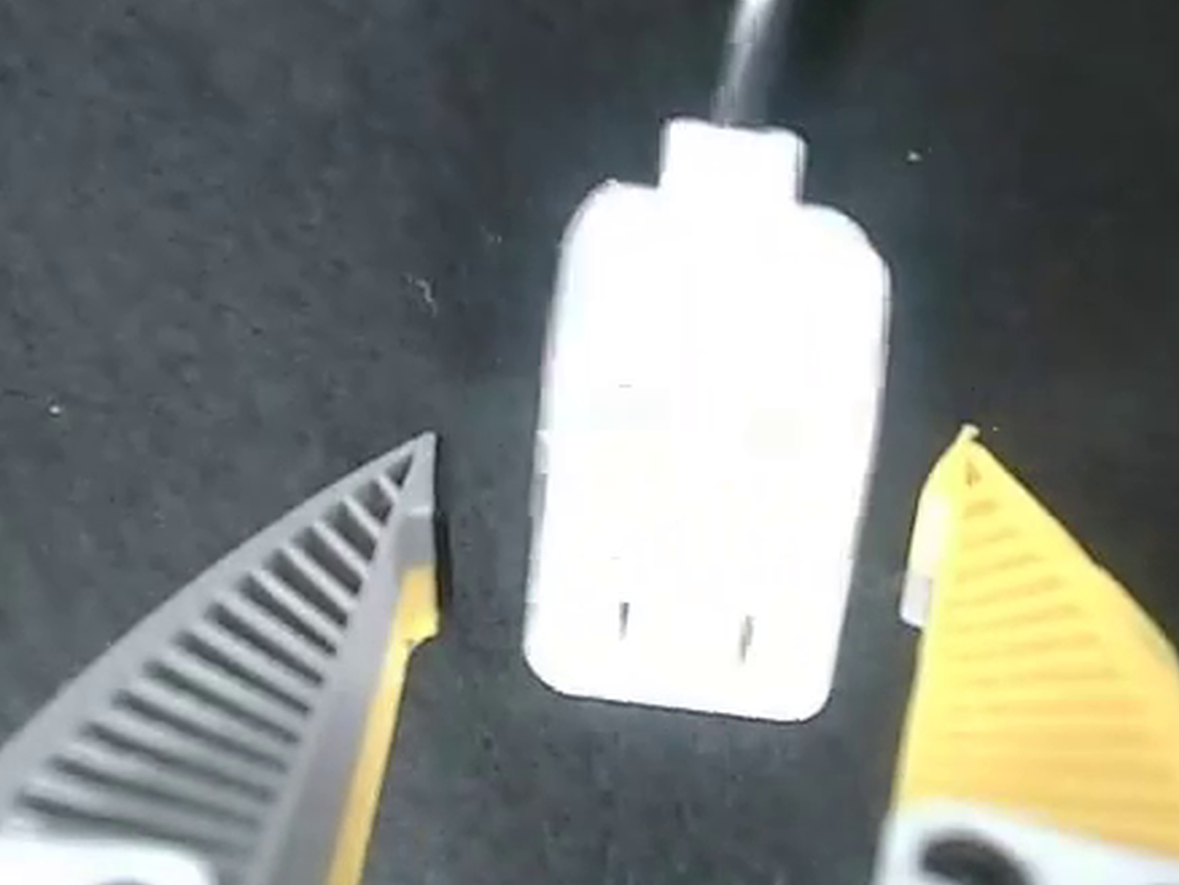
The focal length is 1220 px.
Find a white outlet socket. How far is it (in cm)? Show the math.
Pixel: (703, 439)
Edge pixels: (673, 709), (743, 129)
Apparent span = √((743 - 673)² + (709 - 129)²) = 584 px
Real span ≈ 5.7 cm
Distance from the camera = focal length · real span / apparent span = 1220 · 5.7 / 584 = 11.9 cm
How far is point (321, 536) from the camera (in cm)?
11.1
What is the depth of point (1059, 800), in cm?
7.9
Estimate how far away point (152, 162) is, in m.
0.134
